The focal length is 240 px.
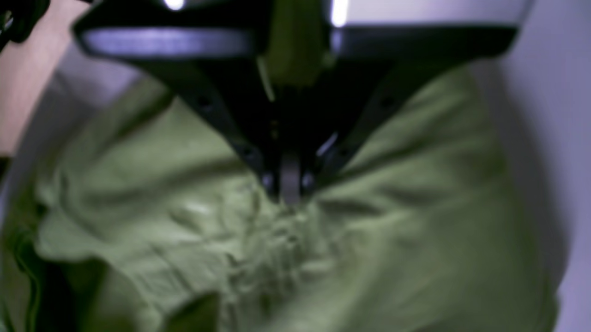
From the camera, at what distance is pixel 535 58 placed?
0.302 feet

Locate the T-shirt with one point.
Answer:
[416,221]

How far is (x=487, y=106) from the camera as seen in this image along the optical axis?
0.318 ft

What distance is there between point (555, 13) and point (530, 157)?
5.9cm

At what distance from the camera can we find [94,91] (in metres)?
0.142

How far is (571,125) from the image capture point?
9.0cm

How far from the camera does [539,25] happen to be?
9.1 cm

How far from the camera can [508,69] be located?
0.310 feet

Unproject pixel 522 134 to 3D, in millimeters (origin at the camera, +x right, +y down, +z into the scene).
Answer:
(87, -12, 94)

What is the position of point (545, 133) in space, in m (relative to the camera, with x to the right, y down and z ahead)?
(0.095, -0.012, 0.092)

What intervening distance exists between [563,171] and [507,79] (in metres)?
0.041

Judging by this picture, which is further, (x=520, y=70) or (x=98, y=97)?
(x=98, y=97)

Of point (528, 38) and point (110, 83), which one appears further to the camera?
point (110, 83)

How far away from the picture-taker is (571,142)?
0.090m

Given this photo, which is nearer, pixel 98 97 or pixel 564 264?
pixel 564 264

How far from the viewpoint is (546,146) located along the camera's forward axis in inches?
3.64

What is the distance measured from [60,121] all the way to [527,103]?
0.778ft

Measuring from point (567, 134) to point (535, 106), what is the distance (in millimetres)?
16
